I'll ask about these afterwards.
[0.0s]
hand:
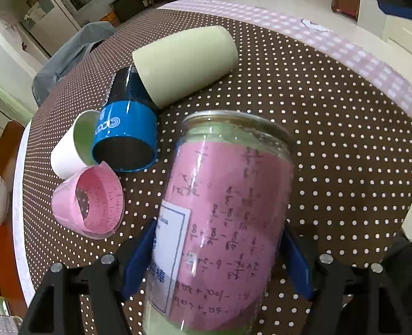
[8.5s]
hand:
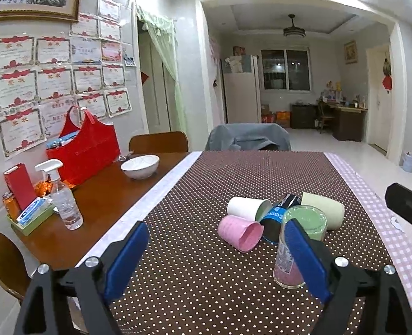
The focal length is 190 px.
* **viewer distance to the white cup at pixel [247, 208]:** 378 mm
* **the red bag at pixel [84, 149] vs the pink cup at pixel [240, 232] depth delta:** 452 mm
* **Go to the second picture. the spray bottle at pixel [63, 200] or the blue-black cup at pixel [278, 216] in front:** The blue-black cup
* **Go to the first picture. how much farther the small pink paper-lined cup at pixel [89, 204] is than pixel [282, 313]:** 53 mm
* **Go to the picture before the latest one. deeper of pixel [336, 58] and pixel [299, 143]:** Pixel [336, 58]
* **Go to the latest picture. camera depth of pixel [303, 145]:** 3073 mm
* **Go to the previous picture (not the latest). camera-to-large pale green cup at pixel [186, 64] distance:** 146 mm
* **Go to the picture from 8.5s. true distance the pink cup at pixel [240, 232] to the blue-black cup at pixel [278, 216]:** 77 mm
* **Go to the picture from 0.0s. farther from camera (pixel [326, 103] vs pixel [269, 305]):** Pixel [326, 103]
